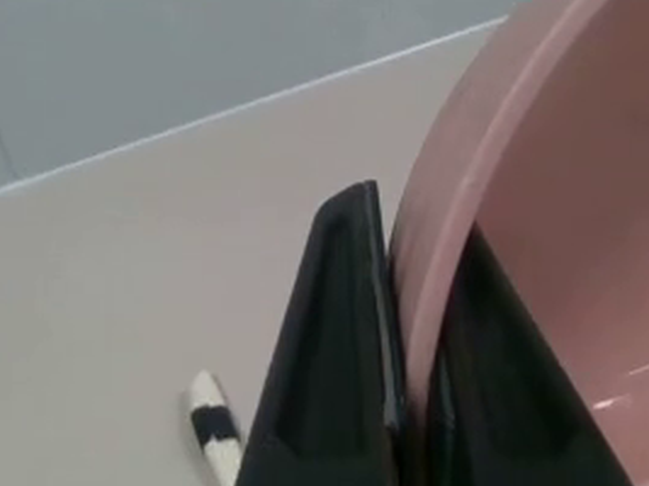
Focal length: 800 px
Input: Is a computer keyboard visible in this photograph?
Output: No, there is none.
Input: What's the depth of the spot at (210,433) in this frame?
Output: 17 in from the camera.
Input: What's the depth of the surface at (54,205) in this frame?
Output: About 24 in.
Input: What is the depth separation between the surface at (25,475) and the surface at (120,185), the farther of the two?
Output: Around 8 in deeper.
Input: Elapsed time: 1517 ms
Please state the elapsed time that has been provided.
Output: The elapsed time is 1517 ms.
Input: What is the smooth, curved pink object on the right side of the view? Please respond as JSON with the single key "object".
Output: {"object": "bowl"}
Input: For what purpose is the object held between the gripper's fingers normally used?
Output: Holding or serving food
